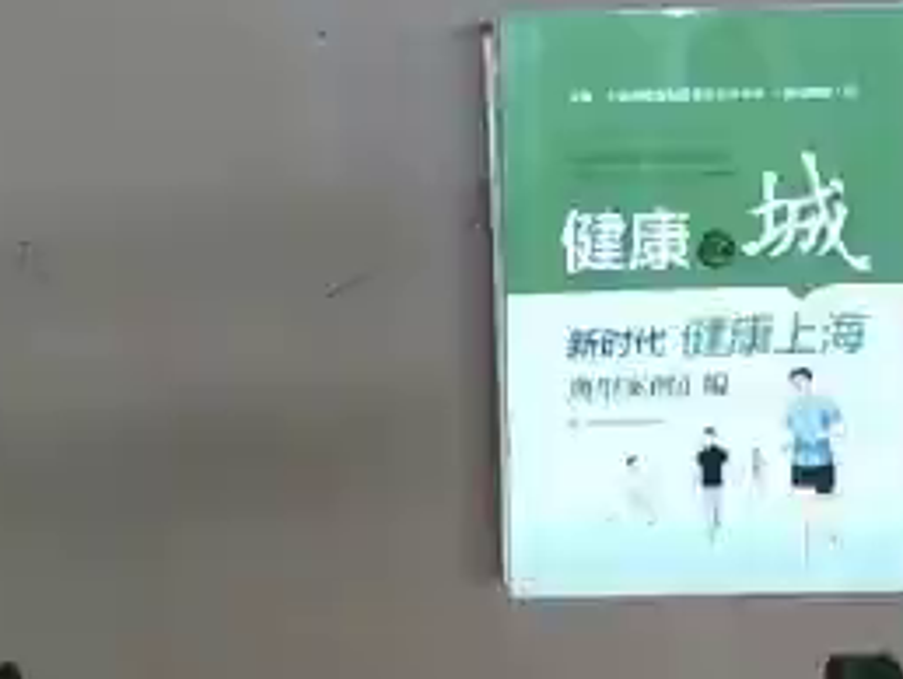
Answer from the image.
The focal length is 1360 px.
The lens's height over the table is 584 millimetres.
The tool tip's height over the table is 432 millimetres.
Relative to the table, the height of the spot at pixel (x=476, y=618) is 0 millimetres.
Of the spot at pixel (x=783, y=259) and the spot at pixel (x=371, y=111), the spot at pixel (x=783, y=259) is higher.
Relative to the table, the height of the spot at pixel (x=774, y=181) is 42 millimetres.
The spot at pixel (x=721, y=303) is 41 millimetres above the table.
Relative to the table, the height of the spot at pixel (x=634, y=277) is 41 millimetres.
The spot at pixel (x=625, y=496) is 39 millimetres above the table.
